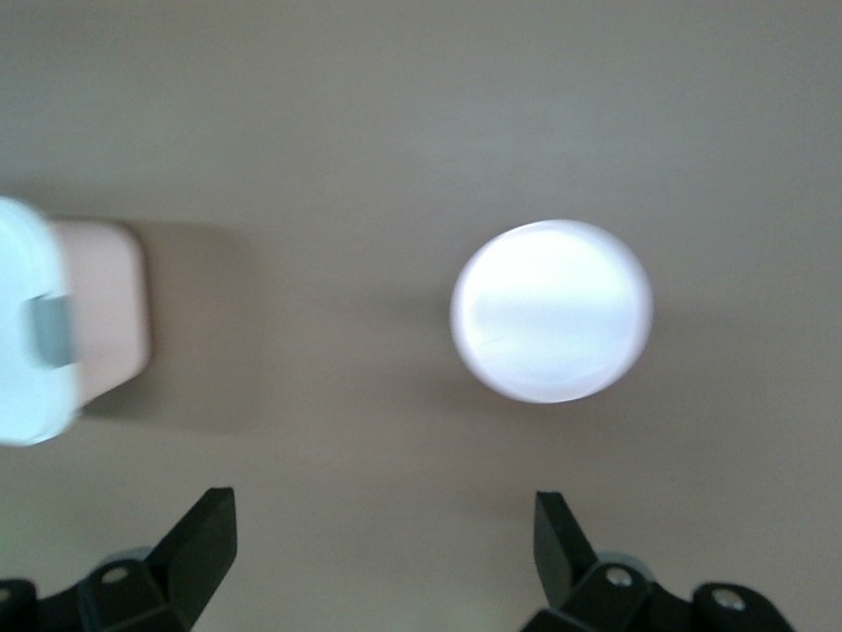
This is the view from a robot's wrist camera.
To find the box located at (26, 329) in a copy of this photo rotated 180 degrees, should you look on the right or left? Right.
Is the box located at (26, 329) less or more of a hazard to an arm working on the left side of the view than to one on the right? More.
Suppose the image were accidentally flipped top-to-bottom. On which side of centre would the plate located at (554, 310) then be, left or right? Right.
